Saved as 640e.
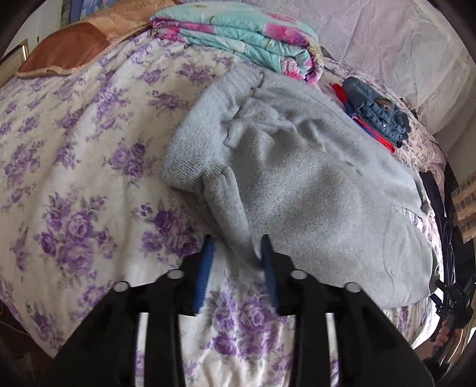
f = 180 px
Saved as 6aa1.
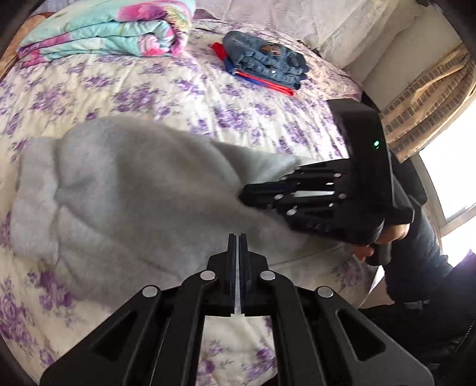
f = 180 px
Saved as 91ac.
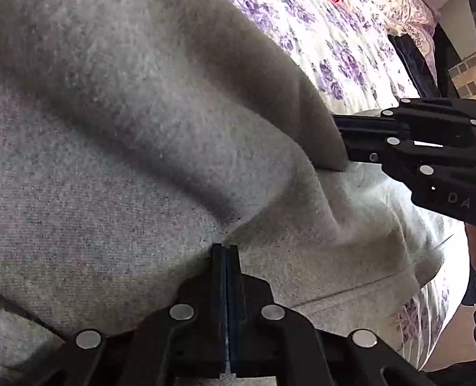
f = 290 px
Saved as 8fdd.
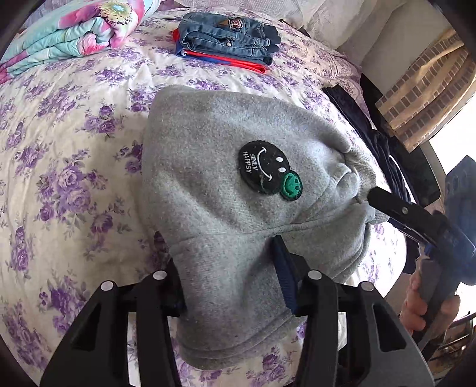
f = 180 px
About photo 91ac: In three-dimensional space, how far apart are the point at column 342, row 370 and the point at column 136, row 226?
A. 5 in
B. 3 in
B.
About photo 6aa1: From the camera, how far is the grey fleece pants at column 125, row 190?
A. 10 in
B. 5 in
B.
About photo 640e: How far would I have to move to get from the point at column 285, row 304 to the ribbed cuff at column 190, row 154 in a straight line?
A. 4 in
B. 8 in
A.
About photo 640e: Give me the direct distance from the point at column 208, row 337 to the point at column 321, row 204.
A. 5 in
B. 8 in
A.
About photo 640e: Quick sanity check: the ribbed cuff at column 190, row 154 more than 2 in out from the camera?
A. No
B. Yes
B.
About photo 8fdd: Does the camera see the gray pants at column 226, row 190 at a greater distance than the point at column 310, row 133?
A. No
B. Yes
A.
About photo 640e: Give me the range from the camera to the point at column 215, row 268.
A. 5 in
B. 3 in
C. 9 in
A.
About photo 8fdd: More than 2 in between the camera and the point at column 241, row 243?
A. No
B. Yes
B.
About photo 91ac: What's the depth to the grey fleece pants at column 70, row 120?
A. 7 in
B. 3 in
B.
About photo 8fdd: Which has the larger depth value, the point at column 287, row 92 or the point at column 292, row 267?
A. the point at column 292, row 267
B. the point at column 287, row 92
B.
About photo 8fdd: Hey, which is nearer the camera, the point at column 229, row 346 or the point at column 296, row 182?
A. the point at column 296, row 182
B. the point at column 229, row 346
B.
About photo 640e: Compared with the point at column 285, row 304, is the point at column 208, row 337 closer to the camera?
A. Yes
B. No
B.
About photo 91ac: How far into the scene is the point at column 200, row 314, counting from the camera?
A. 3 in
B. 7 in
A.
